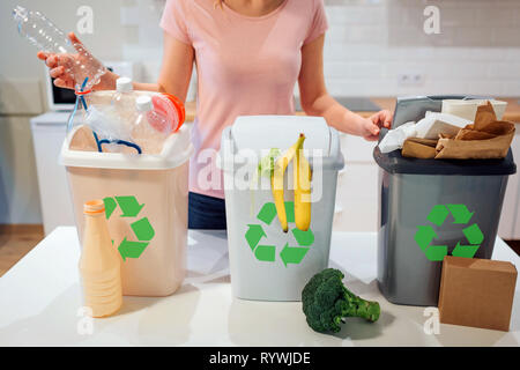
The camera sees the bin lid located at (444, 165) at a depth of 1.4 metres.
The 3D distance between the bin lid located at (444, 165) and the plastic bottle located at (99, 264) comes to 0.7 metres.
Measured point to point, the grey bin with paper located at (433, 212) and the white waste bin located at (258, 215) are 0.3 metres apart.
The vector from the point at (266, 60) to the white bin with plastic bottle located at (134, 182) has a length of 0.5 metres.
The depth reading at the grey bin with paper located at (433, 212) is 1.4 metres.
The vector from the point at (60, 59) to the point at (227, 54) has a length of 0.4 metres.
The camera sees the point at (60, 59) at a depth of 1.5 metres.
